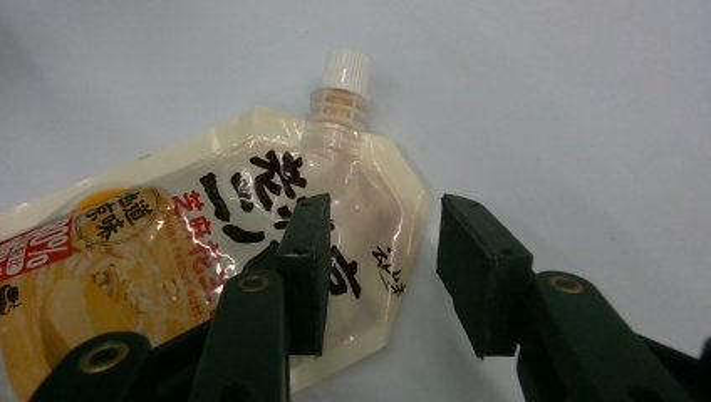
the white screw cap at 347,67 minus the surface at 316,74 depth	-2.5 centimetres
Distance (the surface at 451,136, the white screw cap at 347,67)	4.8 centimetres
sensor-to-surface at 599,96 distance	15.0 centimetres
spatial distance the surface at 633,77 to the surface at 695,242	7.2 centimetres
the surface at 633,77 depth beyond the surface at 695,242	2.6 centimetres
